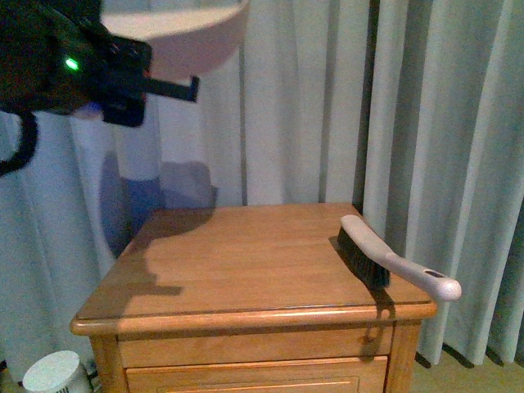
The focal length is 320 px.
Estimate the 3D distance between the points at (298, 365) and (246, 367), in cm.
7.5
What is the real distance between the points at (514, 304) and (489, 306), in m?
0.06
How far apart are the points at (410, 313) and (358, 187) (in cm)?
37.0
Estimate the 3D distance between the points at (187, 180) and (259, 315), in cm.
48.3
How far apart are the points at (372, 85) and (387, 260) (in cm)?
40.3
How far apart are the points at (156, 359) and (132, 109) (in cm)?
40.7
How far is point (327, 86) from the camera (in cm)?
76.2
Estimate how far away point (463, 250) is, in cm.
84.6
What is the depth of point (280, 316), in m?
0.44
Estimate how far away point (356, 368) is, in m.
0.48
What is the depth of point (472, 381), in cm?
84.2
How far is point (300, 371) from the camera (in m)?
0.46
